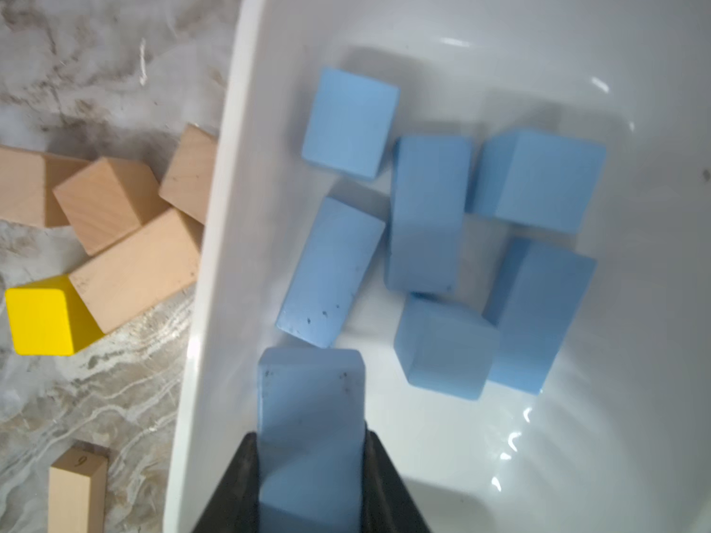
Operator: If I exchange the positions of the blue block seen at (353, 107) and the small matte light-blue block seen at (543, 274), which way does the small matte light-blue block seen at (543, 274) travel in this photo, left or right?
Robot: Left
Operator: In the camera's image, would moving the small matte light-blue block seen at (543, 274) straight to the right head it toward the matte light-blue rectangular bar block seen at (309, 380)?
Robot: No
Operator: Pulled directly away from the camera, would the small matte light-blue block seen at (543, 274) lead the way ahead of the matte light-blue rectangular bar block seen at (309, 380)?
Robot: Yes
